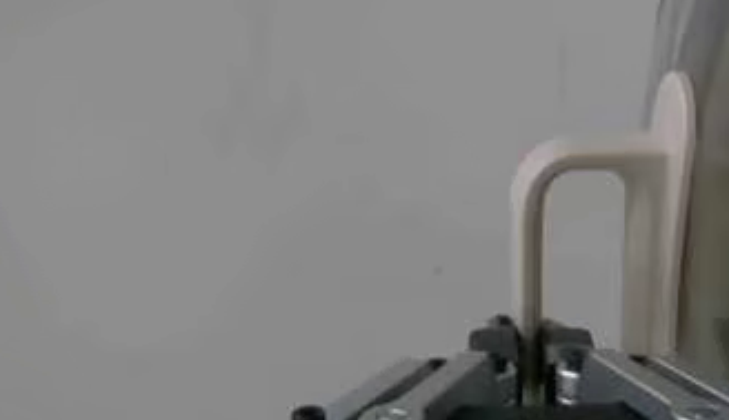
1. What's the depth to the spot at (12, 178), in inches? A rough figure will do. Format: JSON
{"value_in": 23}
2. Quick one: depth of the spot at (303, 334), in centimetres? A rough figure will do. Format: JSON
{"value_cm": 59}
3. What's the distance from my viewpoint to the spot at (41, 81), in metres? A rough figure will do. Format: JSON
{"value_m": 0.57}
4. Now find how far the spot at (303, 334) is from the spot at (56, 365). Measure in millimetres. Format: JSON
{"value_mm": 194}
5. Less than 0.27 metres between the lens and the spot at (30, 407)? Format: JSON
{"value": false}
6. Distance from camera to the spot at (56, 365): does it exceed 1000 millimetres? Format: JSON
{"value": false}
